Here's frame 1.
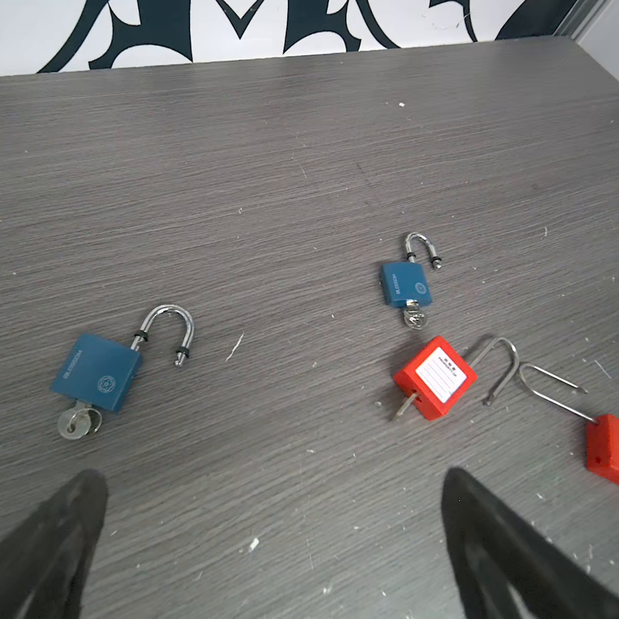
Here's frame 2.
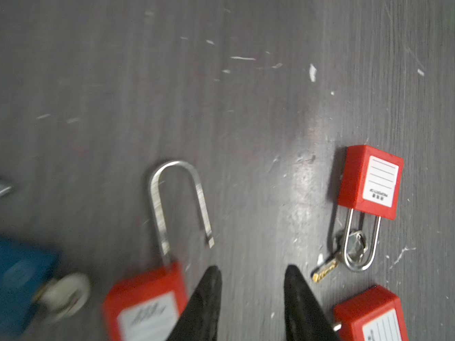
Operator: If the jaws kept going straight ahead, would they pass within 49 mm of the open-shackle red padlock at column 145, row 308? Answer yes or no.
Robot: No.
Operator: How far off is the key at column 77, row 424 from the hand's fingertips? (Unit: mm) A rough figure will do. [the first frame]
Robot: The straight-line distance between the gripper tips and the key at column 77, row 424 is 179 mm.
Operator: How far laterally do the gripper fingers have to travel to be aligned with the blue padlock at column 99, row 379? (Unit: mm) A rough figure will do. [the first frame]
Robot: The side-to-side move that centers the gripper on the blue padlock at column 99, row 379 is 109 mm to the left.
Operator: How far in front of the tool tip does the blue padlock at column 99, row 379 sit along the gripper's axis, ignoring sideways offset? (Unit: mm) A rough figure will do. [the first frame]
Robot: Counting only the direction the gripper points, the blue padlock at column 99, row 379 is ahead of the jaw tips by 121 mm.
